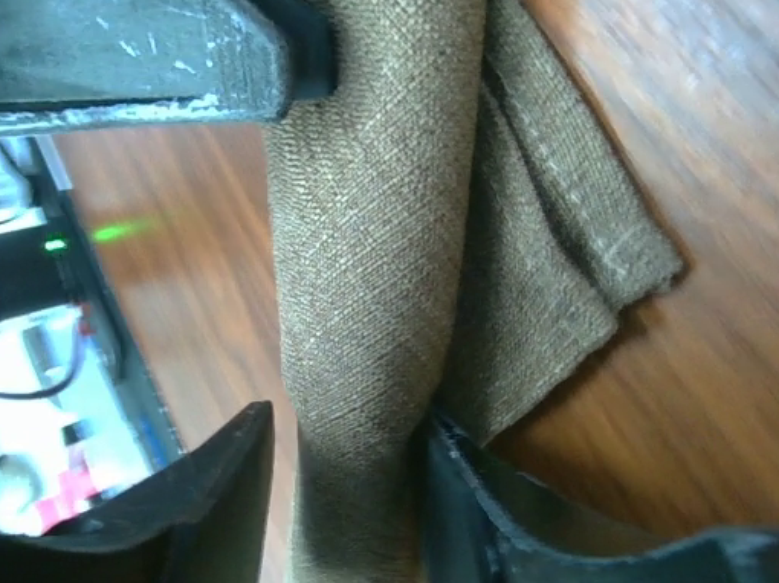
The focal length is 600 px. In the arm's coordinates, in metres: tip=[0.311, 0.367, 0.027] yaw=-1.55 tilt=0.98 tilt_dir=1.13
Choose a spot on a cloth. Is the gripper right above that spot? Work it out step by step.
Cloth: pixel (462, 252)
Going straight down, the gripper lands at: (394, 388)
Error right in the picture: about 0.027 m
Error up in the picture: about 0.048 m
Picture right, in the arm's axes = (cos(yaw), sin(yaw)) = (cos(-1.55), sin(-1.55)) = (0.021, -1.000)
Picture up, in the arm's axes = (-sin(yaw), cos(yaw)) = (1.000, 0.021)
Move = error right * picture right + error up * picture up = 0.027 * (0.021, -1.000) + 0.048 * (1.000, 0.021) = (0.049, -0.026) m
Target = tip + move = (0.311, 0.367) + (0.049, -0.026) = (0.360, 0.341) m
Length of the move = sqrt(0.049^2 + (-0.026)^2) = 0.055 m
Lined up (within 0.02 m)? 0.055 >= 0.02, so no
